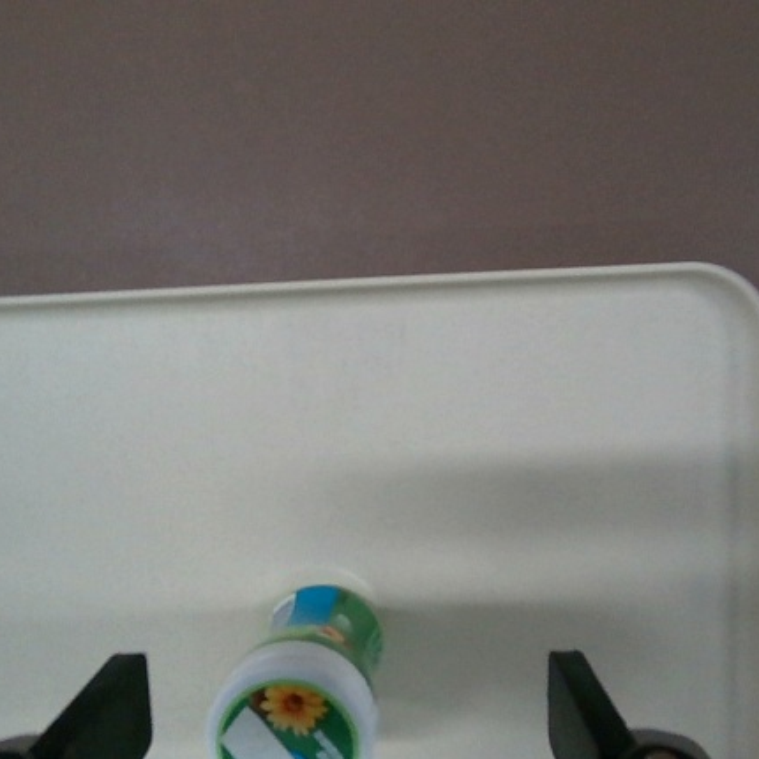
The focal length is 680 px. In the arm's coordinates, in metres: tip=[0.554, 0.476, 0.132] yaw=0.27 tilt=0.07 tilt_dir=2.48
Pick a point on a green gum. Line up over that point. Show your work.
Green gum: at (295, 708)
Spot straight below the gripper: (386, 524)
Gap right in the picture: about -0.025 m
Gap up in the picture: about -0.042 m
Picture right, in the arm's axes = (cos(yaw), sin(yaw)) = (cos(0.27), sin(0.27)) = (0.964, 0.267)
Picture up, in the arm's axes = (-sin(yaw), cos(yaw)) = (-0.267, 0.964)
Move = gap right * picture right + gap up * picture up = -0.025 * (0.964, 0.267) + (-0.042) * (-0.267, 0.964) = (-0.013, -0.047) m
Goal = tip + move = (0.554, 0.476) + (-0.013, -0.047) = (0.541, 0.429) m
Length of the move = sqrt((-0.013)^2 + (-0.047)^2) = 0.049 m
Lined up before moving (within 0.02 m)? 0.049 >= 0.02, so no
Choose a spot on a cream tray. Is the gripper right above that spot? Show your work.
Cream tray: at (563, 459)
Spot straight below the gripper: (386, 524)
Gap right in the picture: about 0.075 m
Gap up in the picture: about 0.027 m
Picture right, in the arm's axes = (cos(yaw), sin(yaw)) = (cos(0.27), sin(0.27)) = (0.964, 0.267)
Picture up, in the arm's axes = (-sin(yaw), cos(yaw)) = (-0.267, 0.964)
Move = gap right * picture right + gap up * picture up = 0.075 * (0.964, 0.267) + 0.027 * (-0.267, 0.964) = (0.065, 0.046) m
Goal = tip + move = (0.554, 0.476) + (0.065, 0.046) = (0.619, 0.522) m
Length of the move = sqrt(0.065^2 + 0.046^2) = 0.080 m
Lined up (within 0.02 m)? 0.080 >= 0.02, so no
